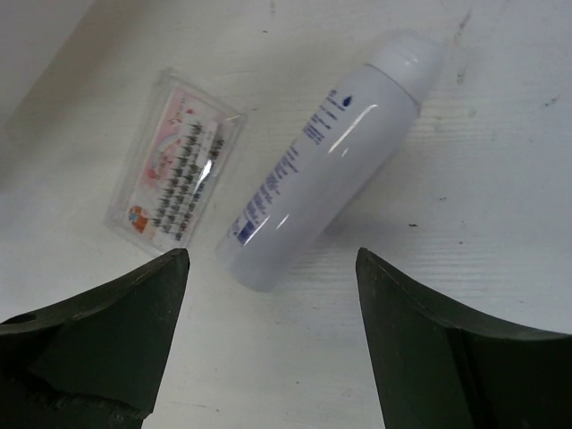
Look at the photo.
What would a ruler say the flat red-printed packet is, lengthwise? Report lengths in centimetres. Around 12.1 cm, longest side.
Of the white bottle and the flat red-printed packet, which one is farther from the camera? It would be the flat red-printed packet.
